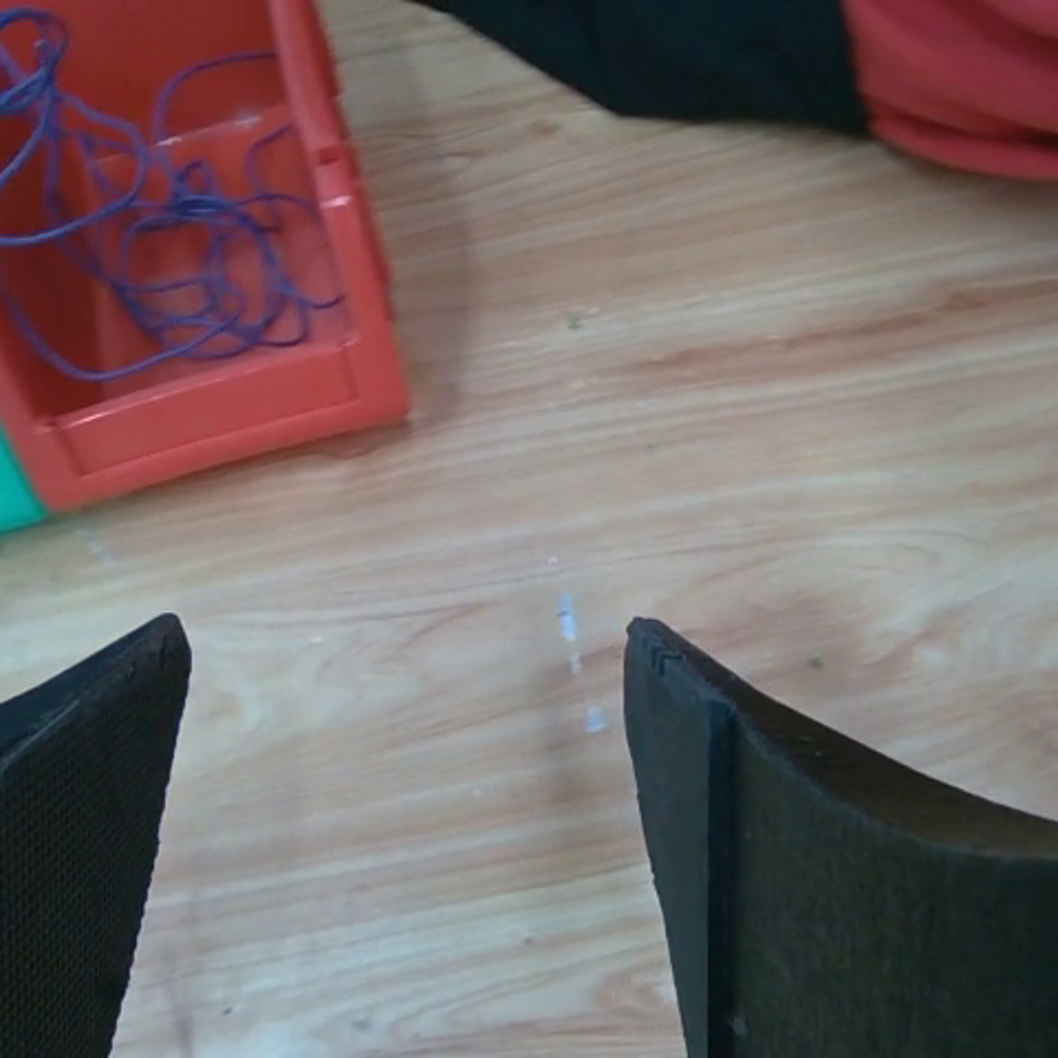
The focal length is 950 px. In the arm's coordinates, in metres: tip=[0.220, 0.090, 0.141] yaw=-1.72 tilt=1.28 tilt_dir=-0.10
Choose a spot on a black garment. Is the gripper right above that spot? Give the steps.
Black garment: at (691, 60)
Where the gripper would land: (506, 779)
Error right in the picture ≈ 0.072 m
Error up in the picture ≈ 0.228 m
Picture right, in the arm's axes = (cos(yaw), sin(yaw)) = (cos(-1.72), sin(-1.72)) = (-0.149, -0.989)
Picture up, in the arm's axes = (-sin(yaw), cos(yaw)) = (0.989, -0.149)
Move = error right × picture right + error up × picture up = 0.072 × (-0.149, -0.989) + 0.228 × (0.989, -0.149) = (0.215, -0.105) m
Target = tip + move = (0.220, 0.090) + (0.215, -0.105) = (0.435, -0.015) m
Length of the move = √(0.215² + (-0.105)²) = 0.239 m
Lined up (within 0.02 m)? 0.239 ≥ 0.02, so no
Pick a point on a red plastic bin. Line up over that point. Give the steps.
Red plastic bin: at (120, 435)
Where the gripper would land: (506, 779)
Error right in the picture ≈ -0.111 m
Error up in the picture ≈ 0.098 m
Picture right, in the arm's axes = (cos(yaw), sin(yaw)) = (cos(-1.72), sin(-1.72)) = (-0.149, -0.989)
Picture up, in the arm's axes = (-sin(yaw), cos(yaw)) = (0.989, -0.149)
Move = error right × picture right + error up × picture up = -0.111 × (-0.149, -0.989) + 0.098 × (0.989, -0.149) = (0.113, 0.095) m
Target = tip + move = (0.220, 0.090) + (0.113, 0.095) = (0.333, 0.185) m
Length of the move = √(0.113² + 0.095²) = 0.148 m
Lined up already (within 0.02 m)? 0.148 ≥ 0.02, so no
